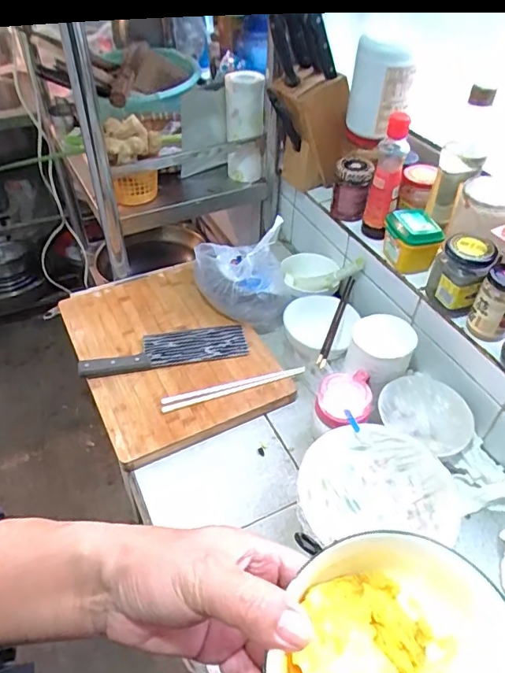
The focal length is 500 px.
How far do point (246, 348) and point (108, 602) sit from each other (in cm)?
60.1

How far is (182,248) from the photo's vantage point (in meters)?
1.48

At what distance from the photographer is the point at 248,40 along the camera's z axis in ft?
3.44

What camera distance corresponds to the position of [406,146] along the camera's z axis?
771mm

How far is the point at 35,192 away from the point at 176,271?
3.549ft

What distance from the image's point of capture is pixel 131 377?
809 mm

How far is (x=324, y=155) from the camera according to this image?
92.1 cm

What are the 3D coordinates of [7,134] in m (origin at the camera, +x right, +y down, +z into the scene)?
(-0.663, -0.548, 1.340)

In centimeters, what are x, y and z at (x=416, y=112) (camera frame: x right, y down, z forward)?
(26.2, -35.9, 79.3)

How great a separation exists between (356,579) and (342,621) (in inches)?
1.03

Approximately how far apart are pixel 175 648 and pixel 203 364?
1.837ft

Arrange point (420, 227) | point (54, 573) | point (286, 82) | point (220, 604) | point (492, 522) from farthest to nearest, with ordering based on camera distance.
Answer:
point (286, 82) > point (420, 227) > point (492, 522) > point (54, 573) > point (220, 604)

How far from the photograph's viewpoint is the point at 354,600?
28.1 cm

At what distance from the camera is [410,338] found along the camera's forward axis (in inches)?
29.54

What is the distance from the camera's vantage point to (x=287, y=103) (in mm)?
847

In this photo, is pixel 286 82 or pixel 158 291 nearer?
pixel 286 82

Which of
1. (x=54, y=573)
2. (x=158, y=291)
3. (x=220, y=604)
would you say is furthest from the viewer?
(x=158, y=291)

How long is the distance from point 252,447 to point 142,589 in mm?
493

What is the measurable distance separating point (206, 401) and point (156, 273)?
344mm

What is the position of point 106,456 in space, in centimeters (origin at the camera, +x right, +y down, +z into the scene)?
(-48.5, 40.2, 164.8)

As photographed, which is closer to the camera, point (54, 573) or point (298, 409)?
point (54, 573)

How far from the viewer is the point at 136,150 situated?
897 millimetres

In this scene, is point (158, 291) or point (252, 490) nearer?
point (252, 490)
